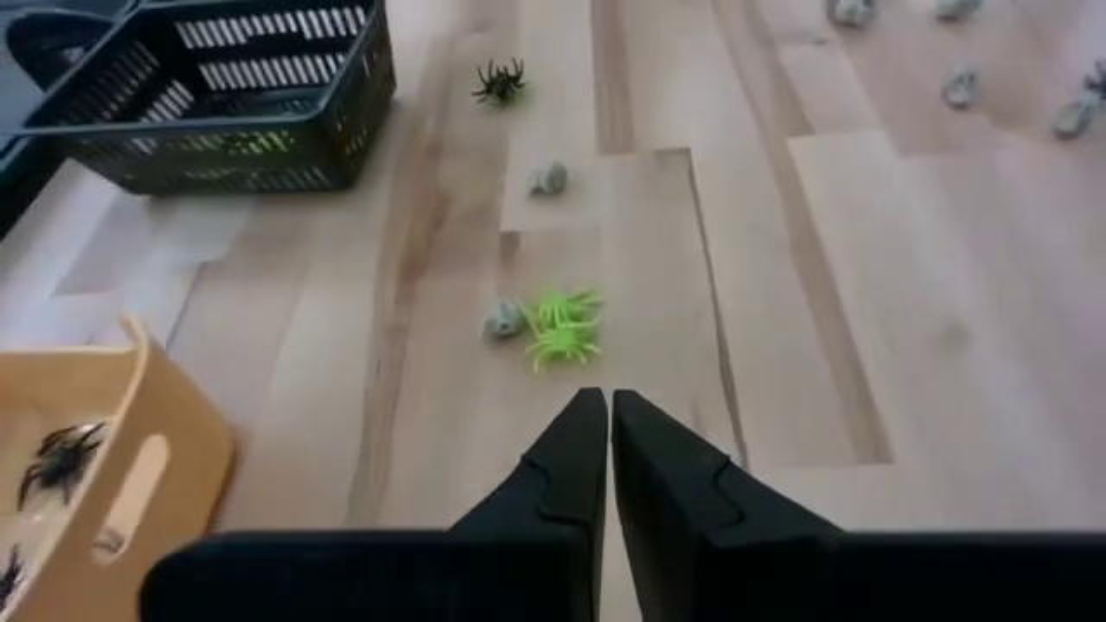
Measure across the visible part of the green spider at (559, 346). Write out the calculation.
Real size ≈ 2.5 cm
Edge pixels: (527, 353), (593, 339)
Apparent size = √((593 − 527)² + (353 − 339)²) = 67 px
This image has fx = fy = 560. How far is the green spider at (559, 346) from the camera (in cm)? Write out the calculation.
Distance = focal length × real size ÷ apparent size = 560 × 2.5 ÷ 67 = 20.9 cm
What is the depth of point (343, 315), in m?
0.233
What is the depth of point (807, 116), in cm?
26.3
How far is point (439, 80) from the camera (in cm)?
32.3
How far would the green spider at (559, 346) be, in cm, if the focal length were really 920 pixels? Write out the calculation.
Distance = focal length × real size ÷ apparent size = 920 × 2.5 ÷ 67 = 34.3 cm
